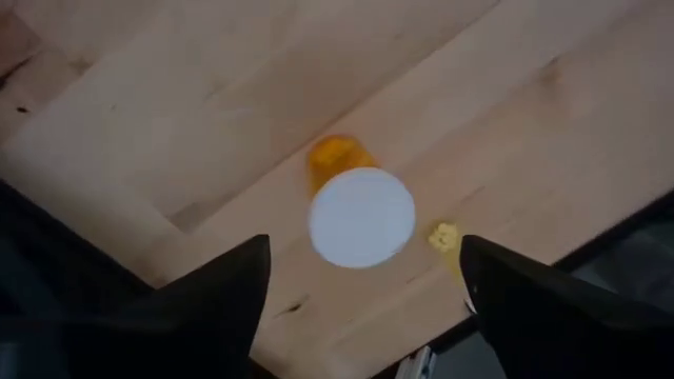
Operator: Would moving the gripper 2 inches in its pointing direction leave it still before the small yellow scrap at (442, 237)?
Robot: yes
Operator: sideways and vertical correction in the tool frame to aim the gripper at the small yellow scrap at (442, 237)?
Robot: right 0.059 meters, down 0.051 meters
